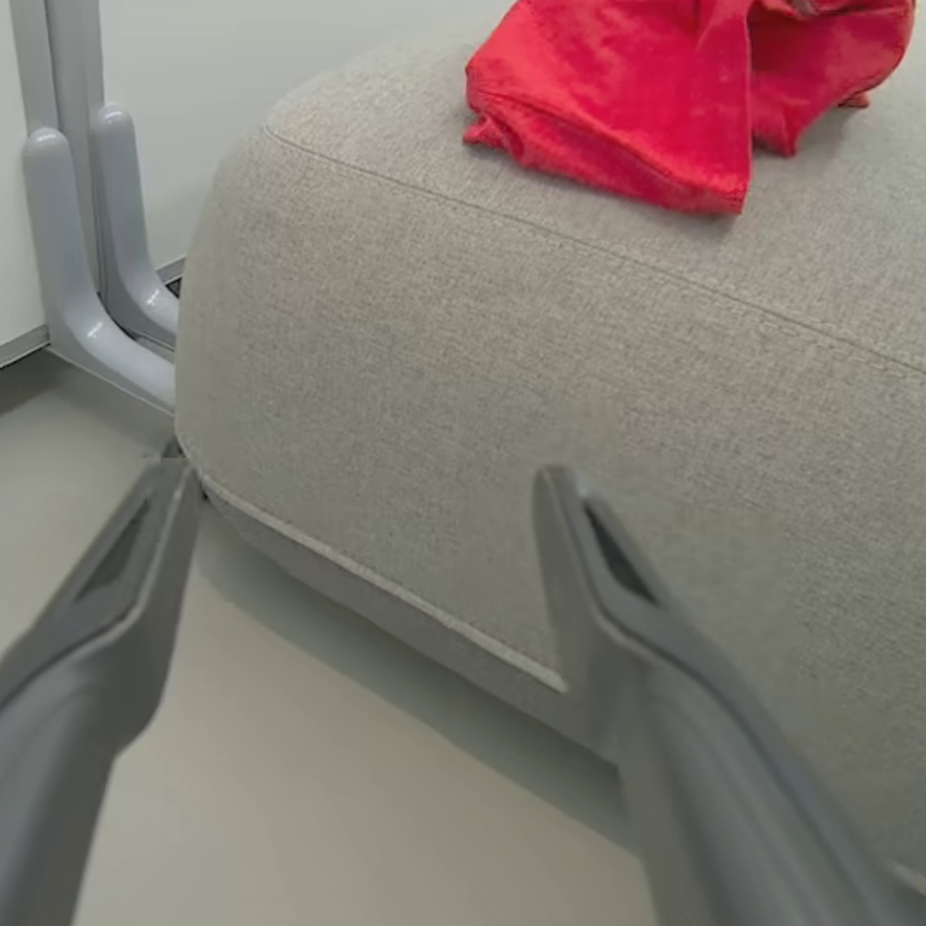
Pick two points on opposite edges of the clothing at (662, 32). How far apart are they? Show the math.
Actual size ~ 18.1 cm
Endpoints: (491, 32), (911, 32)
Size in pixels = 911 - 491 = 420 px
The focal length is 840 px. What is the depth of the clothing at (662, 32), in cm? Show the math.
Distance from the camera = focal length * actual size / size in pixels = 840 * 18.1 / 420 = 36.2 cm
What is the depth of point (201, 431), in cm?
50.3
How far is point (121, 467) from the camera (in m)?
0.68
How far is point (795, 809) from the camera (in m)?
0.06
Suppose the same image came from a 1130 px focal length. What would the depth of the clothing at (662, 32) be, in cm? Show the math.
Distance from the camera = focal length * actual size / size in pixels = 1130 * 18.1 / 420 = 48.7 cm
